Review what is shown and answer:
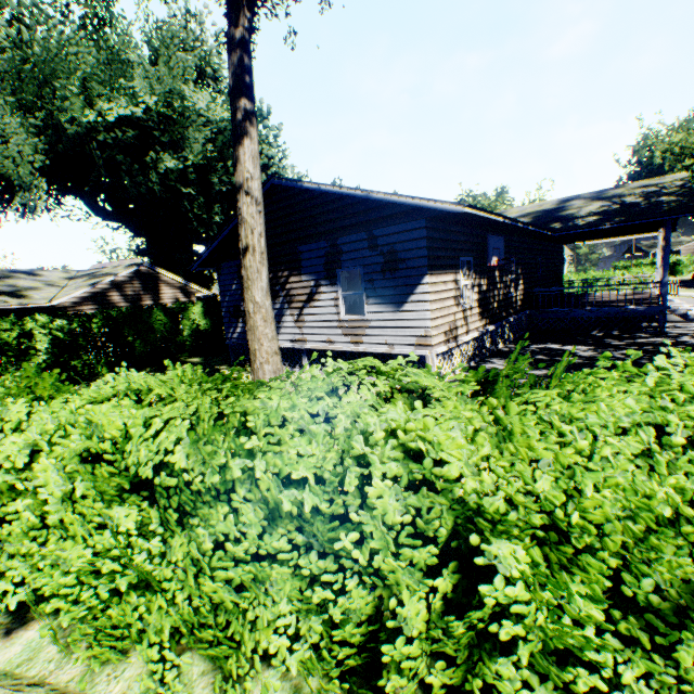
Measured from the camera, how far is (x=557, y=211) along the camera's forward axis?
56.7 feet

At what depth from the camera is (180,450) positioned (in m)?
2.27

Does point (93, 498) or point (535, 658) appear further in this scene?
point (93, 498)

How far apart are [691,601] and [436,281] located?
27.5 feet

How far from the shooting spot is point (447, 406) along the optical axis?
249 cm

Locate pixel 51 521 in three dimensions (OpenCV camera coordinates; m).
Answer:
(-2.20, 1.30, 2.59)

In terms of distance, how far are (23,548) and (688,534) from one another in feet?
14.2

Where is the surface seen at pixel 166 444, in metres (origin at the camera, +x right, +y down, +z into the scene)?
(-1.18, 0.64, 2.28)

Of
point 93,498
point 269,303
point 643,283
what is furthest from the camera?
point 643,283

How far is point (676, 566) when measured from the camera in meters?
1.60

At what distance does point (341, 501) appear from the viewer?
6.36 ft

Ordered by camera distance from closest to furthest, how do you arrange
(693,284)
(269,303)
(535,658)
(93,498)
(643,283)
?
(535,658) → (93,498) → (269,303) → (643,283) → (693,284)

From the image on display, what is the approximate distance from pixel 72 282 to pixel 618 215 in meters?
28.4

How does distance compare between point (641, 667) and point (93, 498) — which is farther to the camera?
point (93, 498)

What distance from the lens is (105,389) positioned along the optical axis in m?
3.63

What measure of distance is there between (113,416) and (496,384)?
2742mm

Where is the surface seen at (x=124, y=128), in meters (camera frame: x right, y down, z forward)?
(-12.70, -12.46, 19.78)

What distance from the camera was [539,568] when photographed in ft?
5.85

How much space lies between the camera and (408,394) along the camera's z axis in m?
3.12

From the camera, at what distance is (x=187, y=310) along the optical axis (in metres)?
18.8

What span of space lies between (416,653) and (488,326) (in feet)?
39.4

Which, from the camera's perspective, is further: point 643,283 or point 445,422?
point 643,283

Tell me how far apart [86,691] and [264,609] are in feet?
6.58
